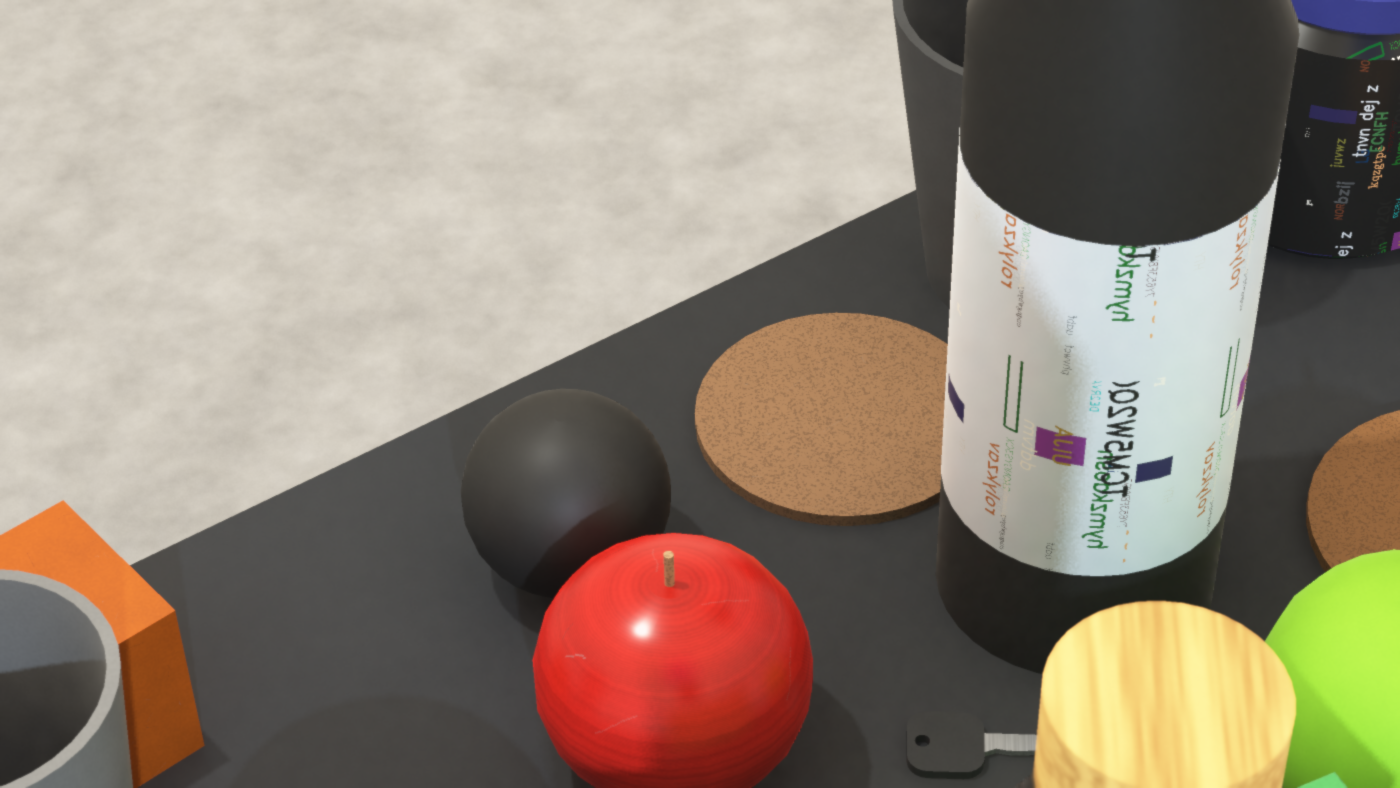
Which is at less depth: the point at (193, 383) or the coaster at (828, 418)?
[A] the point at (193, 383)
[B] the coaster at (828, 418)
[B]
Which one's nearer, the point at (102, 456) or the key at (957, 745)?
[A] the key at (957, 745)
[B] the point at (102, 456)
[A]
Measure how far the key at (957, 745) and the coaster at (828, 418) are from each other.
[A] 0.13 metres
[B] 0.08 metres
[A]
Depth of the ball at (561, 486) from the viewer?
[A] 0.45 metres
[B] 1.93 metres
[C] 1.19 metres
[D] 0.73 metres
[D]
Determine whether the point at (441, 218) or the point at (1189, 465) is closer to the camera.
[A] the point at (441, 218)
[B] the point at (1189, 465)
[B]
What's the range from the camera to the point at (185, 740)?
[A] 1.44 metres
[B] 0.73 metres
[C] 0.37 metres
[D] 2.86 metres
[B]
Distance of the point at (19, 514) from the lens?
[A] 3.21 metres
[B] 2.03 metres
[B]
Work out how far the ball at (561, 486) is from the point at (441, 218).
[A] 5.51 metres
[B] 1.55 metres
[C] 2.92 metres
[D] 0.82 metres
[B]
